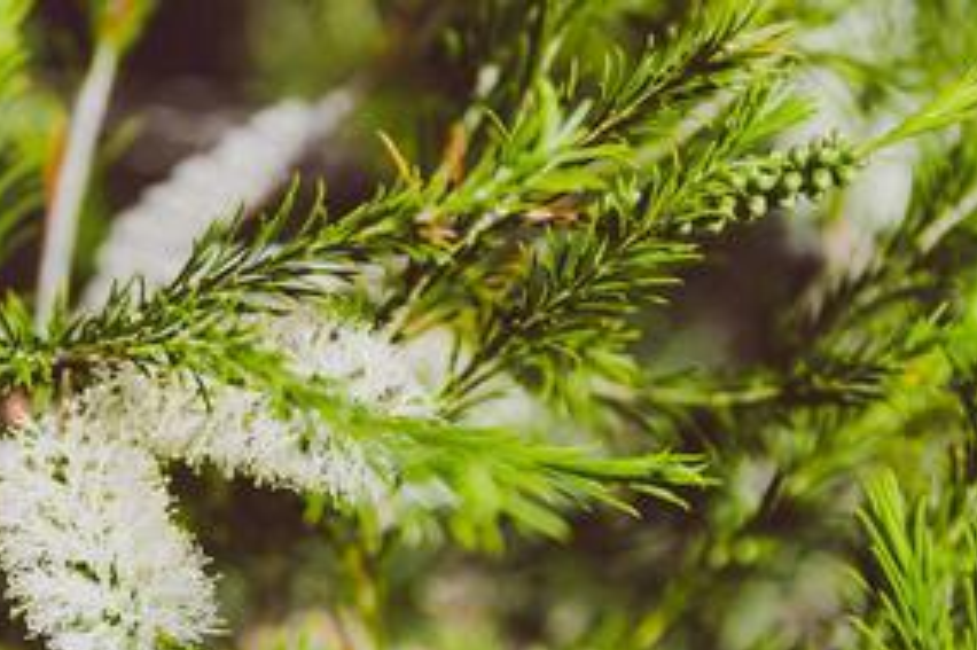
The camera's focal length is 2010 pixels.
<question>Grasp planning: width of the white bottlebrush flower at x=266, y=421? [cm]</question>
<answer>about 2.2cm</answer>
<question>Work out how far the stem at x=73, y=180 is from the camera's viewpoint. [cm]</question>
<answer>about 33.0cm</answer>
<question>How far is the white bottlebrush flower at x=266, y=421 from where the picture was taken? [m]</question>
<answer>about 0.254m</answer>
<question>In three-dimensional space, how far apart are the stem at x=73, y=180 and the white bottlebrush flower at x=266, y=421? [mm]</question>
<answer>about 91mm</answer>
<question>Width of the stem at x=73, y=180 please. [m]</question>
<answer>about 0.005m</answer>
